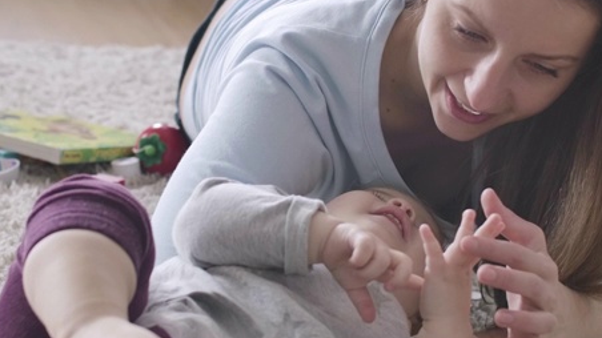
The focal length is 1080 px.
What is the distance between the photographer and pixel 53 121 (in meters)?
1.70

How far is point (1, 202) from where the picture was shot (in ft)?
4.64

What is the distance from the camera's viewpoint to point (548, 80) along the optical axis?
0.98m

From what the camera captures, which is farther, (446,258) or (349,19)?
(349,19)

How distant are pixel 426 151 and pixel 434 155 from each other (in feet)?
0.04

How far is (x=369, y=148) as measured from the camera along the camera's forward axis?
45.0 inches

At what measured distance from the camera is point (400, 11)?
1158 mm

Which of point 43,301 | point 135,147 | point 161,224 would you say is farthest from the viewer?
point 135,147

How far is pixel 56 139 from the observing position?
5.19 feet

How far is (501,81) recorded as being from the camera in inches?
37.4

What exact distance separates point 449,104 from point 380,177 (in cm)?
16

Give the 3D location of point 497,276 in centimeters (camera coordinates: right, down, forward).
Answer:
(16, 9, 86)

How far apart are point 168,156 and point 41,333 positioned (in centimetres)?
81

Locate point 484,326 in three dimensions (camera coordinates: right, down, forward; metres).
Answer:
(0.20, 0.17, 1.20)

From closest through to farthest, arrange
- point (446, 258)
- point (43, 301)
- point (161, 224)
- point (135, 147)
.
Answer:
point (43, 301)
point (446, 258)
point (161, 224)
point (135, 147)

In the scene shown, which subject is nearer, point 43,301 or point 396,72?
point 43,301

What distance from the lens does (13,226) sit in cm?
135

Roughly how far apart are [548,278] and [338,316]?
19 centimetres

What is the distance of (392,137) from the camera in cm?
120

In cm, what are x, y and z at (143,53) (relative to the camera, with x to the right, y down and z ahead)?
(-32, -24, 221)

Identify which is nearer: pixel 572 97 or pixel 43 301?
pixel 43 301

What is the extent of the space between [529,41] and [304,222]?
0.26 meters

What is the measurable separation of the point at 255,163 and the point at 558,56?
11.8 inches
